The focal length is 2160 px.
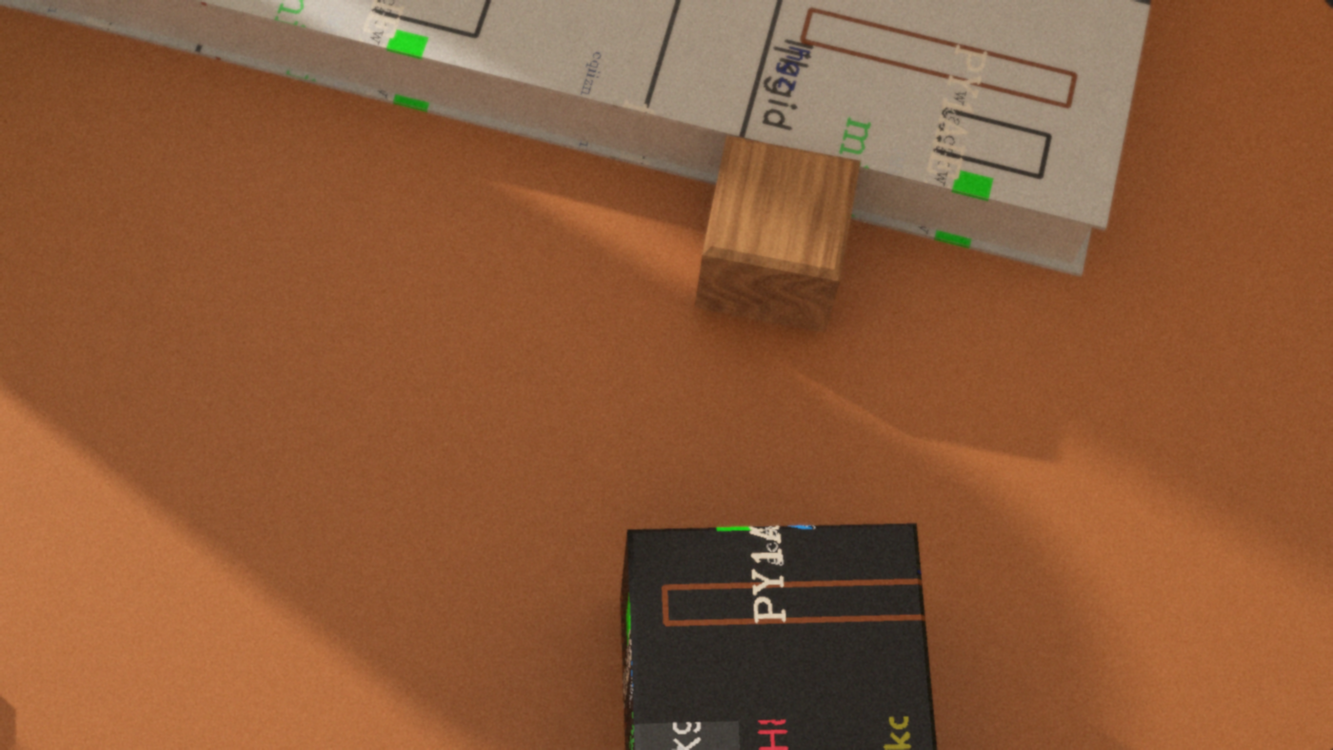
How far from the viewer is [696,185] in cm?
38.0

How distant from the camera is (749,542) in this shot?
0.317m

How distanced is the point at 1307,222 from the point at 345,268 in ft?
0.556

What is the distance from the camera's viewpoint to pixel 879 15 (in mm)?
374

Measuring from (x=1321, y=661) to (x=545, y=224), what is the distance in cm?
14.9

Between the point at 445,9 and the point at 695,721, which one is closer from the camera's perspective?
the point at 695,721

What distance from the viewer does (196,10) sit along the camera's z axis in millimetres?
374

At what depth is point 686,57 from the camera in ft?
1.208

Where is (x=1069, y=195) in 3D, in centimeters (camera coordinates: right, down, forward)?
(6.8, -3.0, 36.1)

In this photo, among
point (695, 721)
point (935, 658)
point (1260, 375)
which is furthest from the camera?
point (1260, 375)

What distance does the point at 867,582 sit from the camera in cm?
31.5

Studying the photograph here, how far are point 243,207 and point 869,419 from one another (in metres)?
0.114

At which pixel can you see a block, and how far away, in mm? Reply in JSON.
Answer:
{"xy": [777, 233], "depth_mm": 351}

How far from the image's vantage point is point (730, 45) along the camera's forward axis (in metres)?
0.370

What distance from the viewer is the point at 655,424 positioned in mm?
362

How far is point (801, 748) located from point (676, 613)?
26 mm

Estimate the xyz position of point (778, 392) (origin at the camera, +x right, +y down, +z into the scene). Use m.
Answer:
(0.019, 0.003, 0.365)

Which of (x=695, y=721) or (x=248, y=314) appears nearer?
(x=695, y=721)
